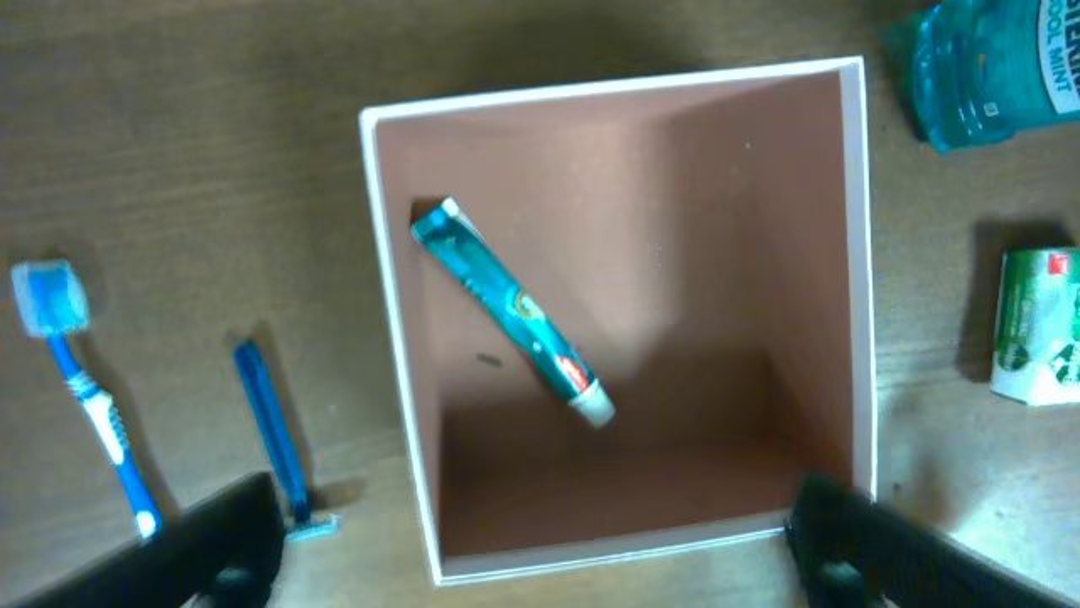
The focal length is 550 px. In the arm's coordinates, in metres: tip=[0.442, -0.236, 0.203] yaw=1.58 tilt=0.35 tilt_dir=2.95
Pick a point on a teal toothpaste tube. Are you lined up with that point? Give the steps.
Teal toothpaste tube: pixel (444, 230)
Where the gripper would land: (512, 328)
Error right in the image ~ -0.035 m
Error up in the image ~ 0.050 m
Image right, in the arm's axes = (cos(yaw), sin(yaw)) = (cos(1.58), sin(1.58)) = (-0.009, 1.000)
Image up, in the arm's axes = (-sin(yaw), cos(yaw)) = (-1.000, -0.009)
Move = error right * image right + error up * image up = -0.035 * (-0.009, 1.000) + 0.050 * (-1.000, -0.009) = (-0.050, -0.035) m
New position = tip + move = (0.442, -0.236) + (-0.050, -0.035) = (0.392, -0.271) m
Distance to move = sqrt((-0.050)**2 + (-0.035)**2) = 0.061 m
Lined up (within 0.02 m)? 0.061 >= 0.02, so no
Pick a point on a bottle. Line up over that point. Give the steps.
Bottle: pixel (996, 61)
Where the gripper would land: (512, 328)
Error right in the image ~ 0.223 m
Error up in the image ~ 0.131 m
Image right, in the arm's axes = (cos(yaw), sin(yaw)) = (cos(1.58), sin(1.58)) = (-0.009, 1.000)
Image up, in the arm's axes = (-sin(yaw), cos(yaw)) = (-1.000, -0.009)
Move = error right * image right + error up * image up = 0.223 * (-0.009, 1.000) + 0.131 * (-1.000, -0.009) = (-0.133, 0.222) m
New position = tip + move = (0.442, -0.236) + (-0.133, 0.222) = (0.309, -0.014) m
Distance to move = sqrt((-0.133)**2 + 0.222**2) = 0.259 m
Lined up to begin with (within 0.02 m)? 0.259 >= 0.02, so no
